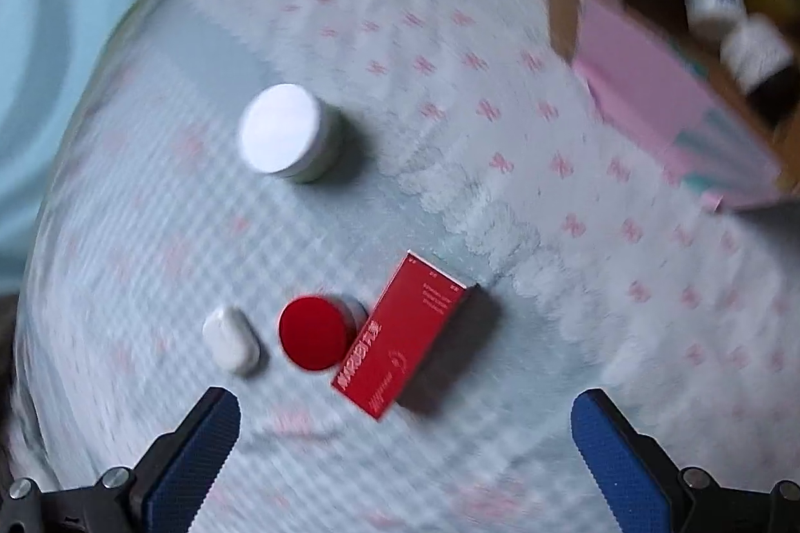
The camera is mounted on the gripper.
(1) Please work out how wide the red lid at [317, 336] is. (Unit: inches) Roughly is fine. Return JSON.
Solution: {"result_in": 2}
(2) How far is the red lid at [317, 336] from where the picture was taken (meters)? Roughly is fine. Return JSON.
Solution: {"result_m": 0.25}
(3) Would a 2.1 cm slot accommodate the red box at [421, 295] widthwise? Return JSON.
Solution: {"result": false}
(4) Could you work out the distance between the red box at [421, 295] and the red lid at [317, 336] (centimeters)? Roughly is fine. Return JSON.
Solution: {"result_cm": 8}
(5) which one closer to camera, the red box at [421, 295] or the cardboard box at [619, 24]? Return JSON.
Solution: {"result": "cardboard box"}
